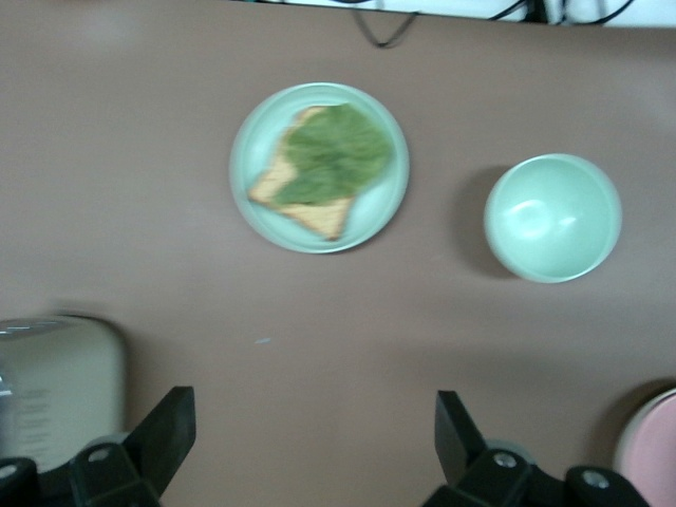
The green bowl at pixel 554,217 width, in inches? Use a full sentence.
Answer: Measured across, the green bowl at pixel 554,217 comes to 5.7 in.
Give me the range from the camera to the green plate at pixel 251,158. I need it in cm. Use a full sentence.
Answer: The green plate at pixel 251,158 appears at a camera distance of 48.5 cm.
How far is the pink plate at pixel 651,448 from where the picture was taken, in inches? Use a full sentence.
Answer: Measured from the camera, the pink plate at pixel 651,448 is 17.9 in away.
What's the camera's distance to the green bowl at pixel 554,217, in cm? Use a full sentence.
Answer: In this image, the depth of the green bowl at pixel 554,217 is roughly 47.2 cm.
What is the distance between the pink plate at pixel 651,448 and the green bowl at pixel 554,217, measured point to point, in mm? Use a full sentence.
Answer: distance from the pink plate at pixel 651,448 to the green bowl at pixel 554,217 is roughly 280 mm
